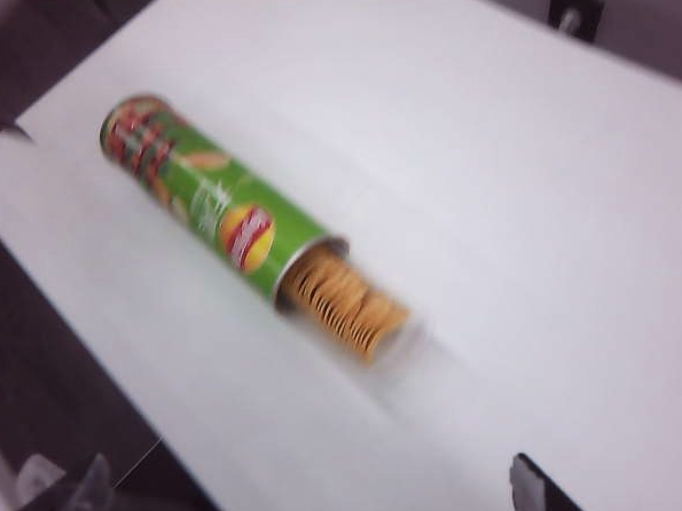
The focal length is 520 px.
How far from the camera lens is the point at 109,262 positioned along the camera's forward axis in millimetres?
440

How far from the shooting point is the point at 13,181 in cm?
50.6

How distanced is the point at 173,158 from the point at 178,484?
0.224 metres

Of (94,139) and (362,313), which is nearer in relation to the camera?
(362,313)

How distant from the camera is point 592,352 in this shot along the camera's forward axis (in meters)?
0.321

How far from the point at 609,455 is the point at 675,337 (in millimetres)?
84

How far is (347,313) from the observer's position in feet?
1.051

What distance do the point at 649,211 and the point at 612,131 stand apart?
7.0 cm

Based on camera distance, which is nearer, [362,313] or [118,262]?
[362,313]

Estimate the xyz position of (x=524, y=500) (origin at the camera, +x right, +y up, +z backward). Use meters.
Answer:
(0.031, -0.041, -0.087)

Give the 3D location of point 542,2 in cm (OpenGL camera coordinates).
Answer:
(32.6, 40.9, -83.9)

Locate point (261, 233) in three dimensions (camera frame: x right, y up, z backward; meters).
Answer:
(-0.051, 0.015, -0.340)

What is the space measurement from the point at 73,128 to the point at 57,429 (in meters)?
0.844

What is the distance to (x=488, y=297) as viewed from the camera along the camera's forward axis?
0.351m

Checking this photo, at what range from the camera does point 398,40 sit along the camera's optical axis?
47.1 centimetres

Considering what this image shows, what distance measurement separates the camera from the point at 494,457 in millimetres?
310

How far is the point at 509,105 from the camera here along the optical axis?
412 mm

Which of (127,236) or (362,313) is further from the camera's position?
(127,236)

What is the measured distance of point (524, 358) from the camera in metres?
0.329

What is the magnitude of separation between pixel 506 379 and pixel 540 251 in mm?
93

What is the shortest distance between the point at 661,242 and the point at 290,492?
0.290 metres
